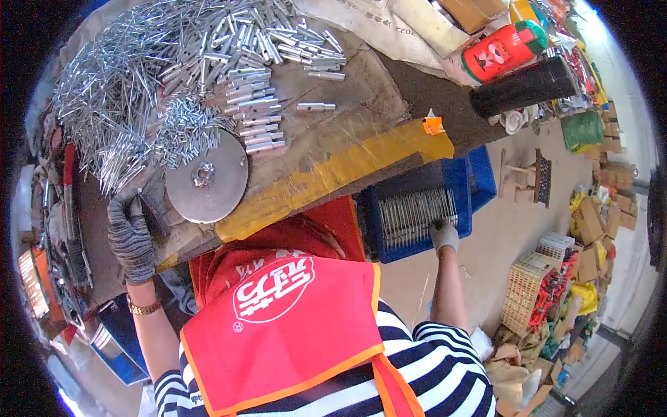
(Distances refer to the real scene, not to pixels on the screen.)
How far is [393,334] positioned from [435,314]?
0.22m

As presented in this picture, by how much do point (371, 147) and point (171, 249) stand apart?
318 mm

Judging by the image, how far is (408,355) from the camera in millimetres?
179

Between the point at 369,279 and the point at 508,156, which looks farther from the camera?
the point at 508,156

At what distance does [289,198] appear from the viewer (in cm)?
26.7

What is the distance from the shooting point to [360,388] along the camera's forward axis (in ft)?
0.48

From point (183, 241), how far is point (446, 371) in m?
0.36

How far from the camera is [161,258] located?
9.04 inches

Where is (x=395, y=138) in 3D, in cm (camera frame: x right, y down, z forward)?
(7.9, -11.2, 28.3)

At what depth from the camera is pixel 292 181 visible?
0.27m

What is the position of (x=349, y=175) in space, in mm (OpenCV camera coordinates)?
(12, -55, 276)

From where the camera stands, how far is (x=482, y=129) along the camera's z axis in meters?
0.32

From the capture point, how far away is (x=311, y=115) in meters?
0.26

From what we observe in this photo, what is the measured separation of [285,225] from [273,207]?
0.11m

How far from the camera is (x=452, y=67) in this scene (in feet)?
0.94

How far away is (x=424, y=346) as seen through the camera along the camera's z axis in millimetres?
204

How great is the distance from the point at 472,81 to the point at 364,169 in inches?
12.00

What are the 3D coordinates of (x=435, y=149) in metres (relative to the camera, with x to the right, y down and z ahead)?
(0.150, -0.106, 0.301)

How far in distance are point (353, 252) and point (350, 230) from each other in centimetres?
4.5
